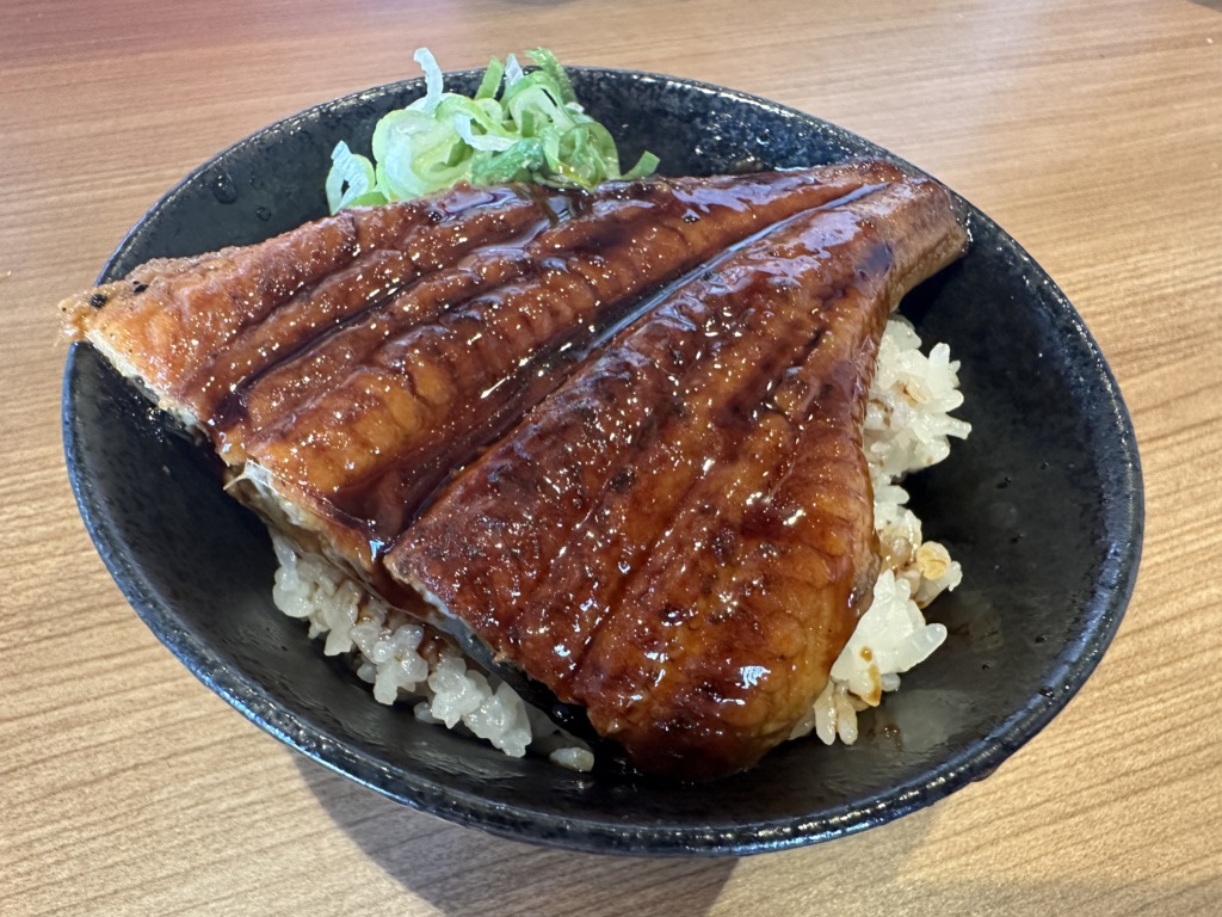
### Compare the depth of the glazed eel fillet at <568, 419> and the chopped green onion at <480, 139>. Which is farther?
chopped green onion

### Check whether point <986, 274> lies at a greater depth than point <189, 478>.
yes

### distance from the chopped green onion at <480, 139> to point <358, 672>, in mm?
98

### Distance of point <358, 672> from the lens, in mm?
153

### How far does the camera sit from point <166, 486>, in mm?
147

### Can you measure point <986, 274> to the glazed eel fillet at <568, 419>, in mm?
89

